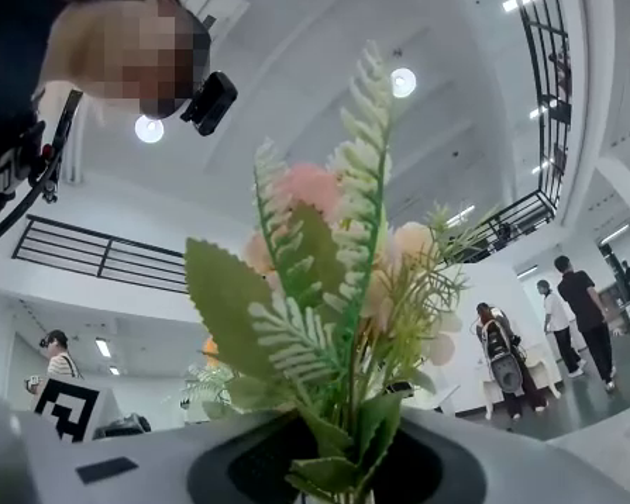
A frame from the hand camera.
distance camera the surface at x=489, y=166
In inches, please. 199.4 inches or so.
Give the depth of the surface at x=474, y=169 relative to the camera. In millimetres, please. Estimated at 5246 millimetres.
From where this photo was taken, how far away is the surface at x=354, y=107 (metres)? Close to 4.287 metres.
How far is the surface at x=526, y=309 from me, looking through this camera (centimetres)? Somewhere near 213.2 centimetres.
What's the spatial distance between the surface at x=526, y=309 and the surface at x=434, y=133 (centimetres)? About 458.0 centimetres.
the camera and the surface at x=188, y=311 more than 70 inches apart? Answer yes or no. Yes
